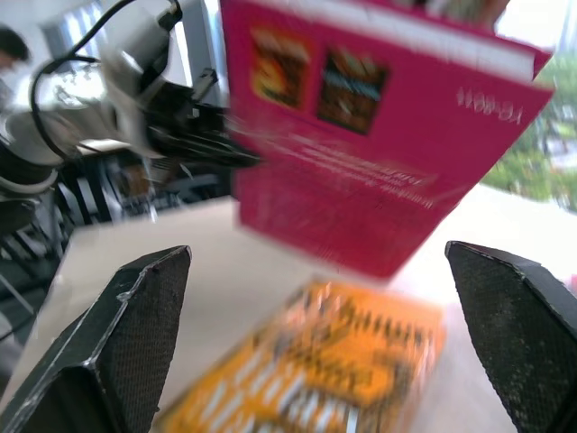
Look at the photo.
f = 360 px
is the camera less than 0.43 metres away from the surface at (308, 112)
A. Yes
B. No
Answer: A
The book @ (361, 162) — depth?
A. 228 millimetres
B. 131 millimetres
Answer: A
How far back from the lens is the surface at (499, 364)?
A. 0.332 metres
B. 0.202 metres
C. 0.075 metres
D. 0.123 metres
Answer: C
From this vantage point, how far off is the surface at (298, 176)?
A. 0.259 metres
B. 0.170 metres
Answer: A
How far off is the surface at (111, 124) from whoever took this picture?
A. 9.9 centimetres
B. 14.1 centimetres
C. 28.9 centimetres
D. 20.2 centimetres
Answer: C
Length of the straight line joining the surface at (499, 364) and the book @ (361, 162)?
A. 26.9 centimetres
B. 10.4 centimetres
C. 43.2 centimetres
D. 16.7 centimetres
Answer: D
